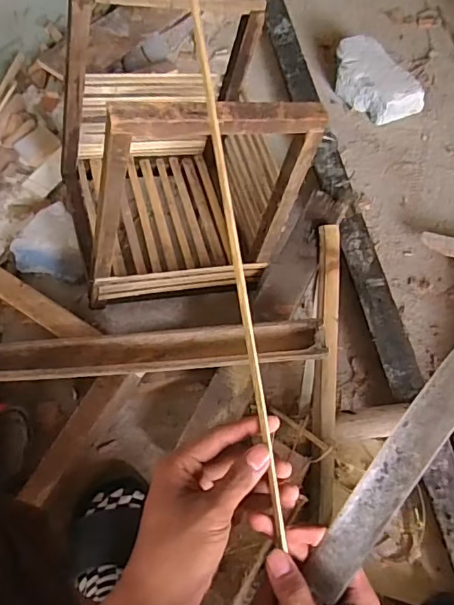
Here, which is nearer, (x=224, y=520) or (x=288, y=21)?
(x=224, y=520)

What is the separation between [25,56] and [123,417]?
833 mm

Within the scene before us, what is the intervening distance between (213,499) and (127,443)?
18.94 inches

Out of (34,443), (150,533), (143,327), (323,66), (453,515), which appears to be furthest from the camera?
(323,66)

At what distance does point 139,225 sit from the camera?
0.89 m

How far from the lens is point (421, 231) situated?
97.6 centimetres

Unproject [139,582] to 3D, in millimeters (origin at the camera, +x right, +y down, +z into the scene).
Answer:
(-56, 179, 324)

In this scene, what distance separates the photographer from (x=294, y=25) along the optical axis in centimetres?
118.1

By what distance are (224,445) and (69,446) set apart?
40.5 centimetres

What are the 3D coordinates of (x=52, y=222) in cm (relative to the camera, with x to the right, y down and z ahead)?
(-30.4, -13.9, 88.4)

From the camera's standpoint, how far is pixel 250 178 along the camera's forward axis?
2.834 feet

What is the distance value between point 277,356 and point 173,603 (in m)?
0.42

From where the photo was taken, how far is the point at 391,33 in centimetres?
121.8

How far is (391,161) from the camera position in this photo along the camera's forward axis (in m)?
1.06

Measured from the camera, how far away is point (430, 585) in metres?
0.69

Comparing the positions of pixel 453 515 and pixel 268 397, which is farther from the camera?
pixel 268 397

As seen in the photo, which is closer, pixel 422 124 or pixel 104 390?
pixel 104 390

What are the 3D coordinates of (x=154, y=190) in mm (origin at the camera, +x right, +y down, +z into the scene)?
(-134, -206, 938)

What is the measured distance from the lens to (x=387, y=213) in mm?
992

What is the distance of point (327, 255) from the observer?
2.712 ft

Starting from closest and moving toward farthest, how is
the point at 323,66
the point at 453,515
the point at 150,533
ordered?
the point at 150,533 → the point at 453,515 → the point at 323,66

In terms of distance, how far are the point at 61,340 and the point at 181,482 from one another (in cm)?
44.6

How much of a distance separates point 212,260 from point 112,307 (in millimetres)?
195
